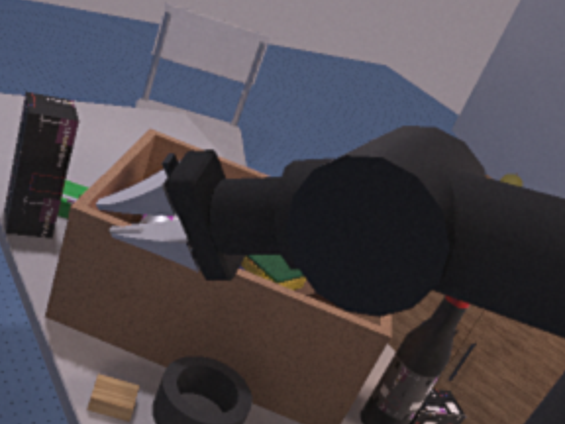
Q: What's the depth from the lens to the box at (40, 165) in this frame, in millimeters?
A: 946
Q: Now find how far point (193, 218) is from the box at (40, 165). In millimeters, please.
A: 519
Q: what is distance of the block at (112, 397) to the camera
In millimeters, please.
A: 764
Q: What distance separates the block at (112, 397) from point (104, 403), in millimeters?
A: 12
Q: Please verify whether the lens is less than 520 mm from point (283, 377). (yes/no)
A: No
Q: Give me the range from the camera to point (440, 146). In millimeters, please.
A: 475
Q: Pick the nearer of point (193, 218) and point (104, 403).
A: point (193, 218)
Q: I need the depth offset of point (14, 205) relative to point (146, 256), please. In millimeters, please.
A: 159
